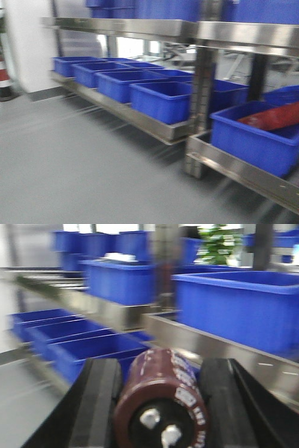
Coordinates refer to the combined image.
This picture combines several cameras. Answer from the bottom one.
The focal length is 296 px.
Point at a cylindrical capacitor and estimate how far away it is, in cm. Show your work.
Location: (161, 402)
Opposite edges: (118, 400), (203, 400)
Apparent size = 203 − 118 = 85 px
True size ≈ 2.8 cm
Distance from the camera = focal length × true size / apparent size = 296 × 2.8 / 85 = 9.8 cm
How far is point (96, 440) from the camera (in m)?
0.078
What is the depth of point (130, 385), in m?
0.102
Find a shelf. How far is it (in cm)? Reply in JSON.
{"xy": [220, 345], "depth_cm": 77.2}
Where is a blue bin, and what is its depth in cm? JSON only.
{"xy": [256, 306], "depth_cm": 70.2}
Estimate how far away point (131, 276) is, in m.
1.052
